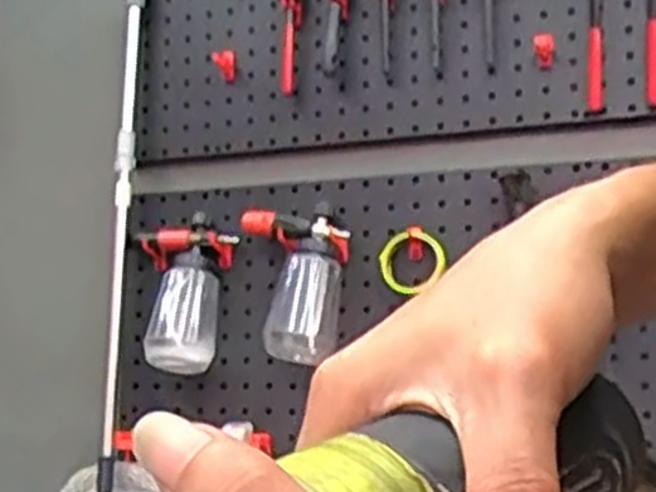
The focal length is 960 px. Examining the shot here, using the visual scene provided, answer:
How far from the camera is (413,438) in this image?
10.86 inches

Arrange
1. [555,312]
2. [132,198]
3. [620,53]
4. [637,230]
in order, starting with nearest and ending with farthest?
[555,312], [637,230], [620,53], [132,198]

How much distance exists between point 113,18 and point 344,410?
1.53 meters

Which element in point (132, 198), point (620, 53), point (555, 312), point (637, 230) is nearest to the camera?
point (555, 312)

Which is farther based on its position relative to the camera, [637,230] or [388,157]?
[388,157]

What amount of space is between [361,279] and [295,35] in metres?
0.39

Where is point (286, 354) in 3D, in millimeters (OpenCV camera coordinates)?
(-59, 153, 1346)

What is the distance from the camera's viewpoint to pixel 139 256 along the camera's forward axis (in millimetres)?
1489

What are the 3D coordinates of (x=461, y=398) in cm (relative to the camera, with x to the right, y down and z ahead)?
(3.8, 4.3, 27.4)

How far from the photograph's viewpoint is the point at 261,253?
1442mm

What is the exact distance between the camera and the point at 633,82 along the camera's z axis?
132.7 centimetres

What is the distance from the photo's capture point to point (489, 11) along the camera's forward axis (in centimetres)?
138.0

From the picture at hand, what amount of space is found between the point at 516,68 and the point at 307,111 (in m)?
0.31

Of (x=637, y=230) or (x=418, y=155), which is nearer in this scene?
(x=637, y=230)

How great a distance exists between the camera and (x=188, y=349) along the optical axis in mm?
1382

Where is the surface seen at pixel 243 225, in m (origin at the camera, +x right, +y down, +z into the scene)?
(-0.126, -0.030, 1.421)

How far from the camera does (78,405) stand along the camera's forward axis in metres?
1.72

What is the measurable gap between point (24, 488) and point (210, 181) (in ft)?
2.13

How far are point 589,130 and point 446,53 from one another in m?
0.23

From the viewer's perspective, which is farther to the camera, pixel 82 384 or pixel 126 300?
pixel 82 384

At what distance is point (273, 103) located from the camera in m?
1.46

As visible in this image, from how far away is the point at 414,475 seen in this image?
0.25 meters

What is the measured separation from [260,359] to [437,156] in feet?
1.29
